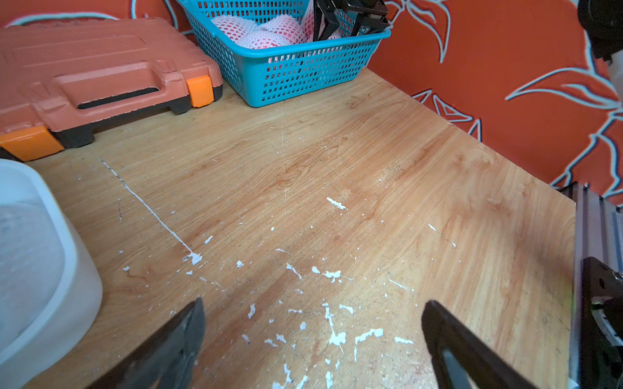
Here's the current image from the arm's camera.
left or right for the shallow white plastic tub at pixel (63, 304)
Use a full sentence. Relative to the gripper, the shallow white plastic tub is on the left.
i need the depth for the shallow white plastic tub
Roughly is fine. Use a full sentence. The distance from the camera to the shallow white plastic tub is 133 millimetres.
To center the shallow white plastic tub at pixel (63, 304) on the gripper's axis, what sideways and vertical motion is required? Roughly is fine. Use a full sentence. The sideways and vertical offset from the gripper's axis to the shallow white plastic tub at pixel (63, 304) is 153 millimetres left and 31 millimetres down.
